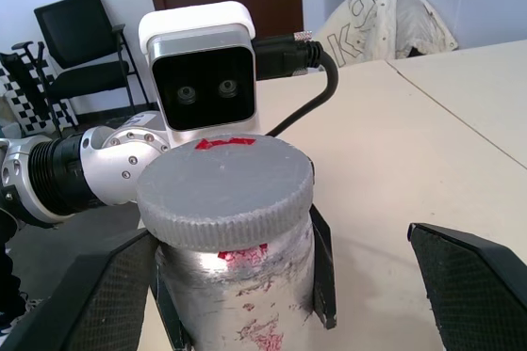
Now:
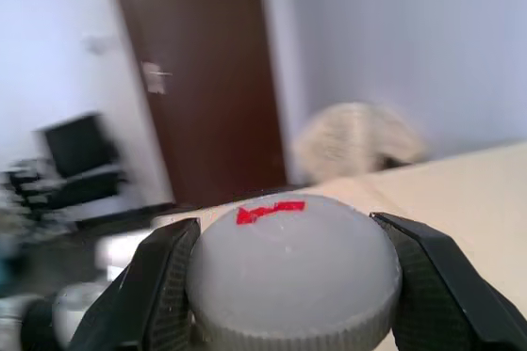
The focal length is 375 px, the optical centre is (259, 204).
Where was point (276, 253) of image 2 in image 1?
moved
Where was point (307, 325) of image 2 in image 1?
moved
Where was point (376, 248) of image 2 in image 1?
moved
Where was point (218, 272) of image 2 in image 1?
moved
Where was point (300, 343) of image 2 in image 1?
moved
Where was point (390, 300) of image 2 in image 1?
on the gripper
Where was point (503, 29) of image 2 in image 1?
out of view
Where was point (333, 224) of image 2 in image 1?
moved
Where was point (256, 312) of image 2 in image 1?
moved
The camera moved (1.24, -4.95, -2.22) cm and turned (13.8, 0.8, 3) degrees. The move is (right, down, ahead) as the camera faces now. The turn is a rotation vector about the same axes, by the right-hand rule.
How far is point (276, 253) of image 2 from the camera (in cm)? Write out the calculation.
Same point in image 1: it moved, so can't triangulate
Depth by eye ≈ 8.1 cm
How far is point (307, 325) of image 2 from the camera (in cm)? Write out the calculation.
Same point in image 1: it moved, so can't triangulate
Depth by eye ≈ 6.9 cm
